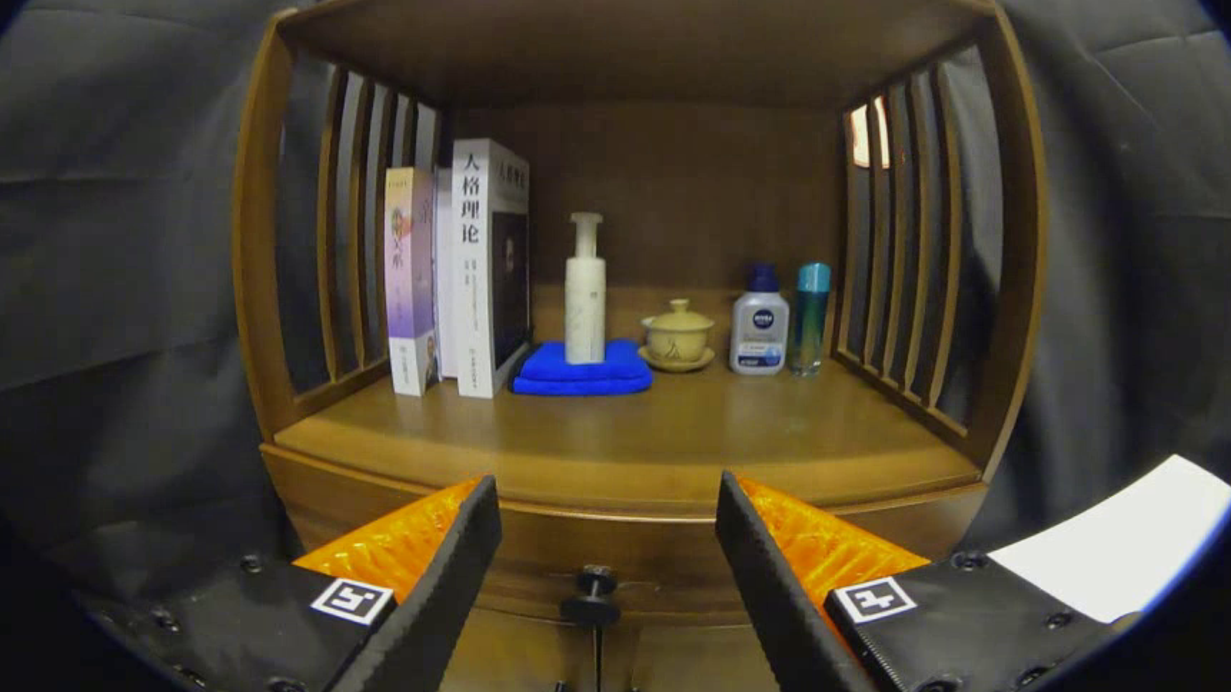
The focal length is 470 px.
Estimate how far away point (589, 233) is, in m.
0.486
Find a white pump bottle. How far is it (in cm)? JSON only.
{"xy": [584, 285], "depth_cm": 47.8}
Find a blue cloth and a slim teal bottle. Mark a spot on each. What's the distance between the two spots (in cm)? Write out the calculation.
Blue cloth: at (552, 375), depth ≈ 42.6 cm
Slim teal bottle: at (812, 278), depth ≈ 47.1 cm
Difference across the image ≈ 28.9 cm
Depth difference = 47.1 − 42.6 = 4.5 cm
Straight-line distance = √(difference across the image² + depth difference²) = √(28.9² + 4.5²) = 29.2 cm
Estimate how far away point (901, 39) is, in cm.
27.1
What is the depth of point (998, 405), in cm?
22.7
